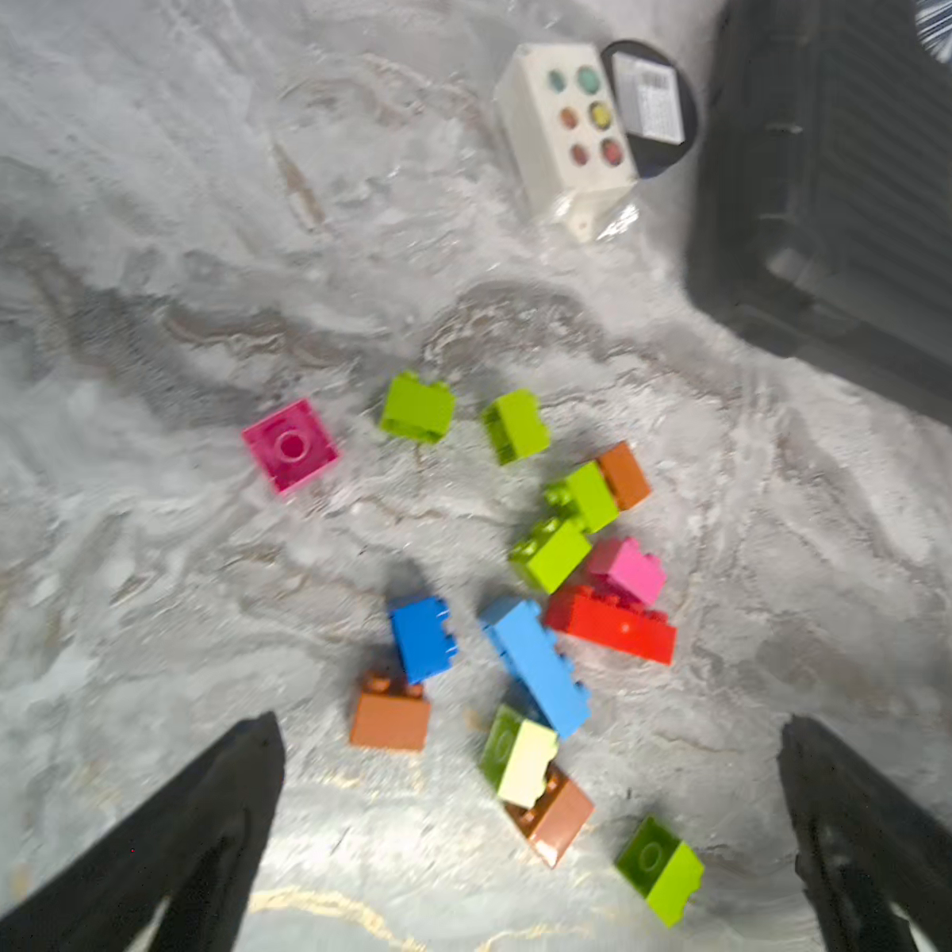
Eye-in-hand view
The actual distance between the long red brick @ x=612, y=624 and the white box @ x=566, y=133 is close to 259 mm.
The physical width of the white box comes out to 69 mm.
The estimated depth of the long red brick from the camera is 278 mm.
